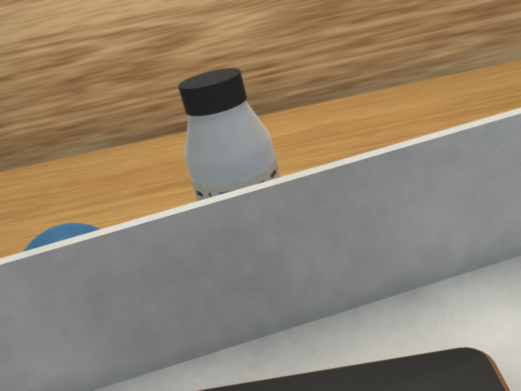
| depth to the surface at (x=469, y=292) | 24.1 cm |
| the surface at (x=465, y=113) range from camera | 44.1 cm |
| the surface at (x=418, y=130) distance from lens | 43.0 cm |
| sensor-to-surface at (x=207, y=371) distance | 23.3 cm |
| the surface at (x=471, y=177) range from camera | 23.4 cm |
